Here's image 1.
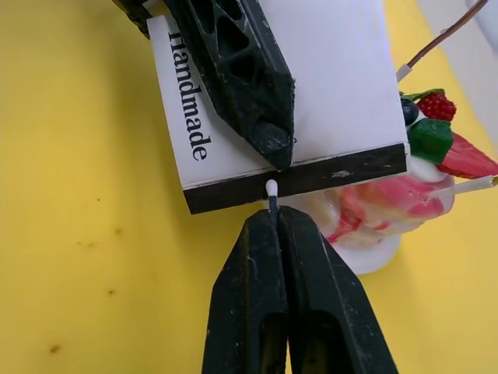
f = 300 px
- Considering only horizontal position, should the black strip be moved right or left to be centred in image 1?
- left
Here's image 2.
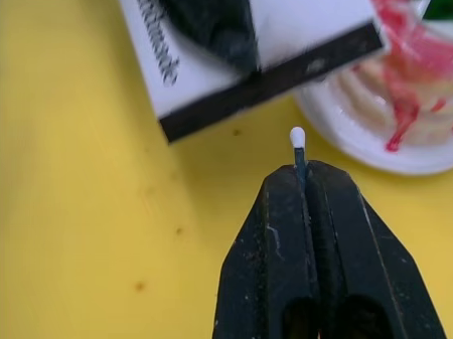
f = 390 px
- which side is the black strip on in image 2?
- right
